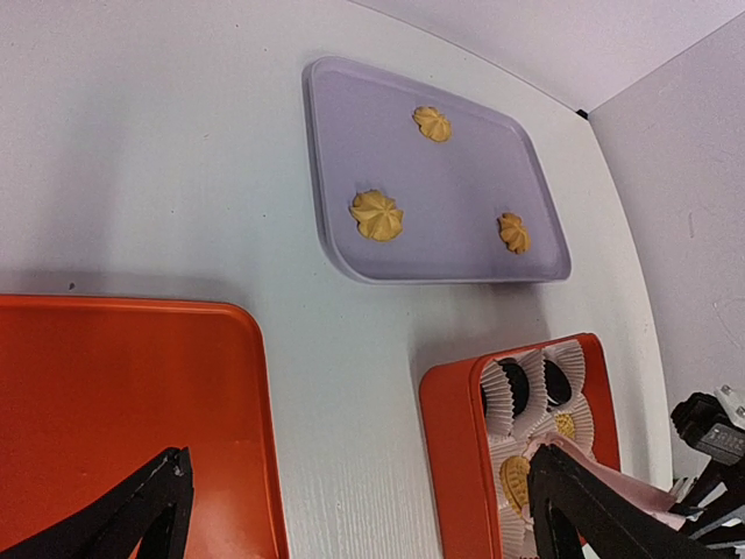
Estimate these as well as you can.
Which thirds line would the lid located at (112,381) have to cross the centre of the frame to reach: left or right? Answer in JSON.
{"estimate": "right"}
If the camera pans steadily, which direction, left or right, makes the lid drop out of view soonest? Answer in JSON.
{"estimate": "right"}
